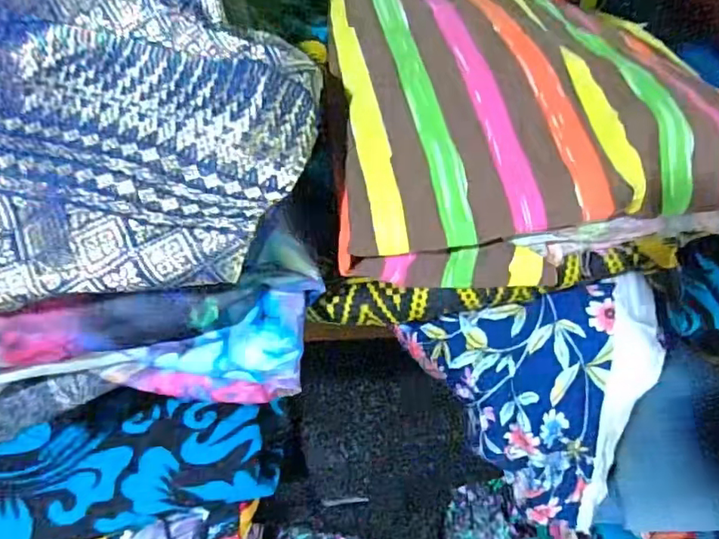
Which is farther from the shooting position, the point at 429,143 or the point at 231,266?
the point at 429,143

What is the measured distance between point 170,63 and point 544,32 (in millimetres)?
158

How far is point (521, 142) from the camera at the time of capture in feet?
0.69

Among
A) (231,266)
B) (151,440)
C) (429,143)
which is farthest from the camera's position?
(151,440)

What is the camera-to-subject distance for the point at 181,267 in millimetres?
171

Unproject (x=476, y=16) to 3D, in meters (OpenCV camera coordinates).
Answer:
(0.055, -0.117, 0.262)

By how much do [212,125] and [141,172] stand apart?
2.7 cm

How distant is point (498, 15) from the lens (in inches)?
10.41

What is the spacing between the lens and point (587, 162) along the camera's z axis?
0.20 m

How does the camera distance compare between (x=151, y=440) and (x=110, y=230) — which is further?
(x=151, y=440)

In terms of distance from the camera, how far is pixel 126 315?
0.688 feet

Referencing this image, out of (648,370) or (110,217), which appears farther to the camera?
(648,370)

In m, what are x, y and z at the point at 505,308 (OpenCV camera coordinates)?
(0.064, 0.017, 0.242)

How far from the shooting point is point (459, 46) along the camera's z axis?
0.803 ft

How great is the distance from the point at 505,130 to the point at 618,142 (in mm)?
42

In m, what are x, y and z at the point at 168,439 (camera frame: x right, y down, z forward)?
(-0.102, 0.093, 0.327)

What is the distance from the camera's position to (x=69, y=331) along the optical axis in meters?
0.21

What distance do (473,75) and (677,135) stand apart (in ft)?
0.27

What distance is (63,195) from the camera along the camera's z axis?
180 mm

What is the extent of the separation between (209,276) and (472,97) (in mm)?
124

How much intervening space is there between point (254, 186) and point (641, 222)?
5.50 inches

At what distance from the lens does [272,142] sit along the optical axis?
197 mm

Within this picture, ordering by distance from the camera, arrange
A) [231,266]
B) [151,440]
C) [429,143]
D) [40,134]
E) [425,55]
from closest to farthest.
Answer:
[231,266], [40,134], [429,143], [425,55], [151,440]
